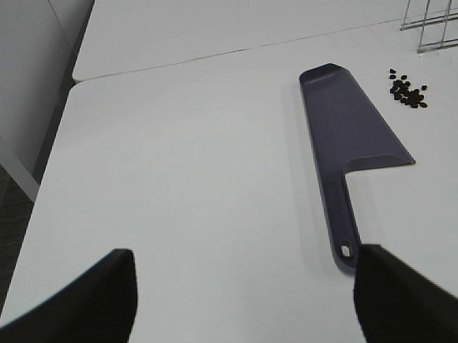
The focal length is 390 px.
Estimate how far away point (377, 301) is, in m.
0.105
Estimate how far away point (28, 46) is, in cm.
70.0
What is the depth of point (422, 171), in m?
0.447
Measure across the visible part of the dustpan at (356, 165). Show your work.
Physical size ~ 10.9 cm
Opposite edges: (317, 173), (410, 155)
Size in the image = sqrt((410 - 317)**2 + (173 - 155)**2) = 95 px
